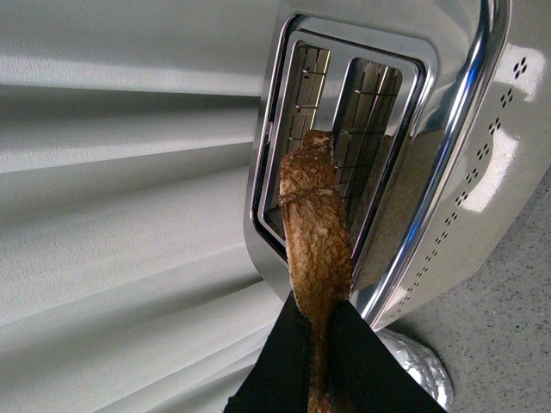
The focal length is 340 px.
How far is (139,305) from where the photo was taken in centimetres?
41.3

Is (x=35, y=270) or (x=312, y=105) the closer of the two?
(x=312, y=105)

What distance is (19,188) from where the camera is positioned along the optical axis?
26.2 centimetres

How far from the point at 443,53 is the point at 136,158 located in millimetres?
247

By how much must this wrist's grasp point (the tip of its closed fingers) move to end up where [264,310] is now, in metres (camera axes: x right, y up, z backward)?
(-0.024, -0.122, -0.396)

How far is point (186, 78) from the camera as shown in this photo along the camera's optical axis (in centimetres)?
27.9

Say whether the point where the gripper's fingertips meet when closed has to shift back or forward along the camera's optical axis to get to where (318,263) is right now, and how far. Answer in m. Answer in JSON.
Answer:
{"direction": "back", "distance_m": 0.017}

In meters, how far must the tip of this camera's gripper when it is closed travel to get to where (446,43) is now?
0.12

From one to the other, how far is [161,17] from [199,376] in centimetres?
46.1

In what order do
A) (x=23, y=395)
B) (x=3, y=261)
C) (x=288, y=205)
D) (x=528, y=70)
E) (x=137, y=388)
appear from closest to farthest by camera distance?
(x=288, y=205) → (x=528, y=70) → (x=3, y=261) → (x=23, y=395) → (x=137, y=388)

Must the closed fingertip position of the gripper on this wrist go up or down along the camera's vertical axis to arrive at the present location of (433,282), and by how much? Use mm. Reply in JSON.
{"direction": "down", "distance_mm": 28}

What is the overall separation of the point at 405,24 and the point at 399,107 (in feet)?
0.12

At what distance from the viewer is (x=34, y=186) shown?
268mm

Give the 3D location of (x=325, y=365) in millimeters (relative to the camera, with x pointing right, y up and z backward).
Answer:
(12, -37, -82)

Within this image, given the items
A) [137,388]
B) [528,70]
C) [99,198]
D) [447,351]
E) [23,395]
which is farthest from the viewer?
[137,388]

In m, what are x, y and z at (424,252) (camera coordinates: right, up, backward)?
(0.085, -0.024, -0.194)

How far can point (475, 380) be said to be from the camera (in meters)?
0.35

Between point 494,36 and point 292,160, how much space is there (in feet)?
0.33

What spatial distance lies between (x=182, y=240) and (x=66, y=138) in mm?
133

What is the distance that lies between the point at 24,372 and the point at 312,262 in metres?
0.37

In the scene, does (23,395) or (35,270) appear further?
(23,395)

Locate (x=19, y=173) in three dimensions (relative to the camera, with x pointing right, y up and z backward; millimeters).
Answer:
(-192, 28, -253)

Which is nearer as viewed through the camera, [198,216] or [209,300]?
[198,216]

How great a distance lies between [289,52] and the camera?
0.738ft

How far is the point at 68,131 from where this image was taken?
0.25 m

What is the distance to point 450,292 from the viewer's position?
0.36m

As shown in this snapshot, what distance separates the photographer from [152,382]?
41.9cm
